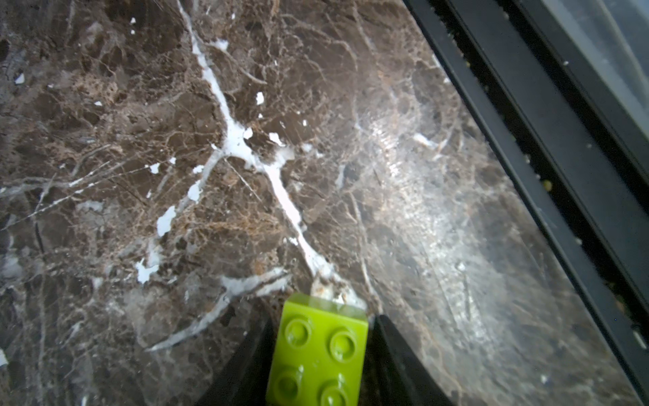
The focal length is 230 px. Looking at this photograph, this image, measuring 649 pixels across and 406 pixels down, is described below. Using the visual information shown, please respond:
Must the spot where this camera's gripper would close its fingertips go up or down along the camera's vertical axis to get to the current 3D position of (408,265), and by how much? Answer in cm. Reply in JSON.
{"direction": "up", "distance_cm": 2.2}

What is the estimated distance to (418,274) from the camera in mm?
100

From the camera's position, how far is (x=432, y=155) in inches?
4.28

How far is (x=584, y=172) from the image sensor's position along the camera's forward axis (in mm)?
100

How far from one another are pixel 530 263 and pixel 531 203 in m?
0.024

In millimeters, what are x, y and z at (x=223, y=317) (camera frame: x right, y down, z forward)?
(-44, 52, 104)

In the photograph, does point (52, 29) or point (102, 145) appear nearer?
point (102, 145)

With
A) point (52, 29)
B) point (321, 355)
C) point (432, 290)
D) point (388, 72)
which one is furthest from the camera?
point (52, 29)

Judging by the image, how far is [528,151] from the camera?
0.342ft

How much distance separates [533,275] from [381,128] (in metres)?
0.088

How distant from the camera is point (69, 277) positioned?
0.378 feet

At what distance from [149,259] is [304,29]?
14.1 cm

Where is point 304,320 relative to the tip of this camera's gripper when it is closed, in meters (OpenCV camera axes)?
(-0.005, -0.010, -0.016)

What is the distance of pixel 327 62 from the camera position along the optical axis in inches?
4.85

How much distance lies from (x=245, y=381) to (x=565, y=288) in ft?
0.414

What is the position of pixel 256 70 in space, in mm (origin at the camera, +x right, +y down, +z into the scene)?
(-35, -66, 127)

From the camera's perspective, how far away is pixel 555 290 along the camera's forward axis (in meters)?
0.093

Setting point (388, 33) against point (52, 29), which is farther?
point (52, 29)

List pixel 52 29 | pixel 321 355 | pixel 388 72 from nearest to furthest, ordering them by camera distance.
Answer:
pixel 321 355
pixel 388 72
pixel 52 29

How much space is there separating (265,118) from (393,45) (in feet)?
0.253

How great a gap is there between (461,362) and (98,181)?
19.4 centimetres

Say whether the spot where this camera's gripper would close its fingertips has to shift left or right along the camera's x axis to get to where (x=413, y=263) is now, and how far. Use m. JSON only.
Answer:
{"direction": "right", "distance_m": 0.042}

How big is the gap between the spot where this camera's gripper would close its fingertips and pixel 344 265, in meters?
0.026

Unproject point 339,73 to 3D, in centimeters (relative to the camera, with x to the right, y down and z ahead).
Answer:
(1.1, -6.2, 12.1)

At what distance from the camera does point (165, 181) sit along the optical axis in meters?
0.120

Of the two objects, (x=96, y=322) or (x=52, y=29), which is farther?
(x=52, y=29)

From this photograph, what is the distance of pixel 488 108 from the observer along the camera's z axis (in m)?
0.110
